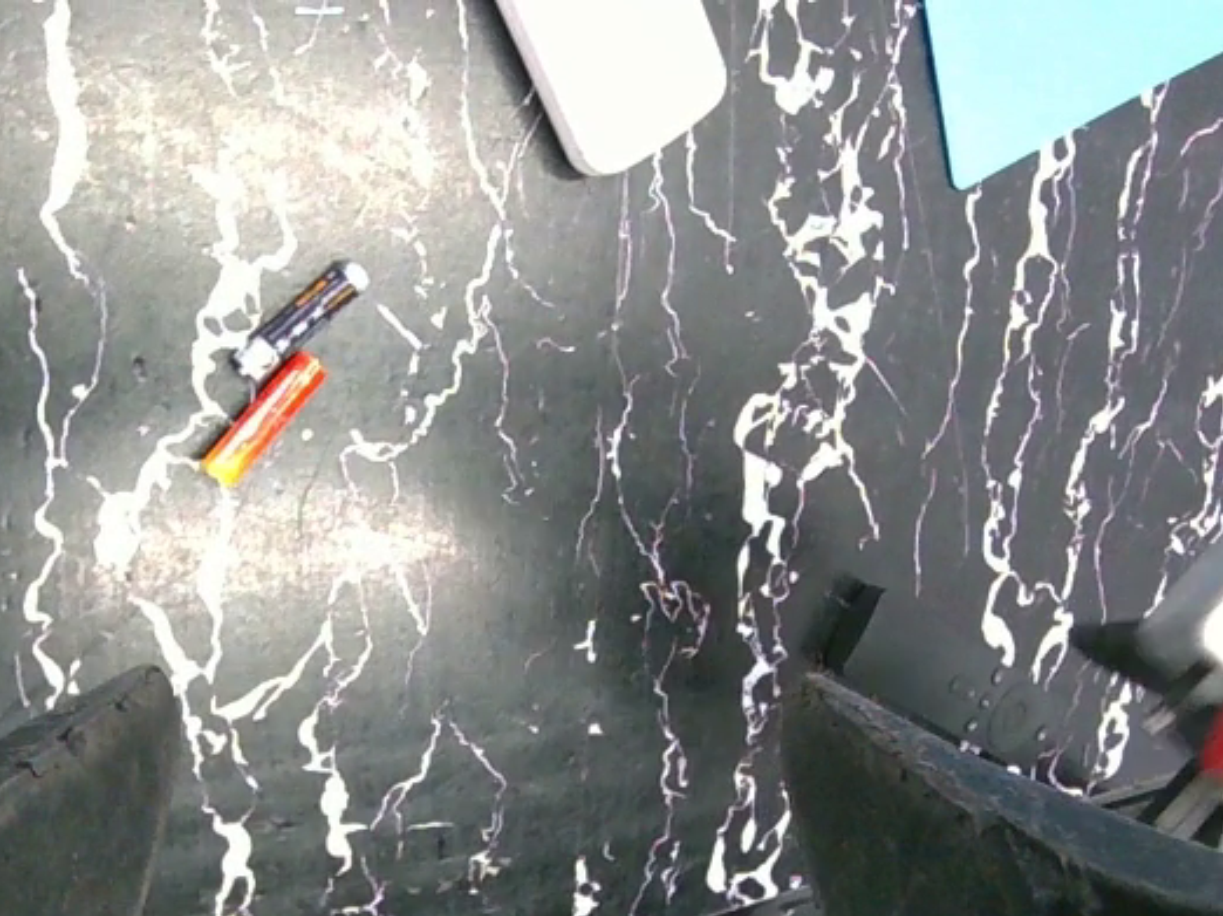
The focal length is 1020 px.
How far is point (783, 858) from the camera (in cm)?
43.0
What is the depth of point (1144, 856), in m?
0.083
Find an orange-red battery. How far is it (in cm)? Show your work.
Pixel: (244, 443)
Endpoints: (216, 477), (313, 360)
Apparent size = √((313 - 216)² + (477 - 360)²) = 152 px
Real size ≈ 4.1 cm
Depth = focal length · real size / apparent size = 1020 · 4.1 / 152 = 27.5 cm
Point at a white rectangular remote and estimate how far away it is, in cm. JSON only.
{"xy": [624, 59], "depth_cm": 28.3}
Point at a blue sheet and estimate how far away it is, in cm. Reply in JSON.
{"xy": [1039, 59], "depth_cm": 36.8}
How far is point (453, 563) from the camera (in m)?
0.322
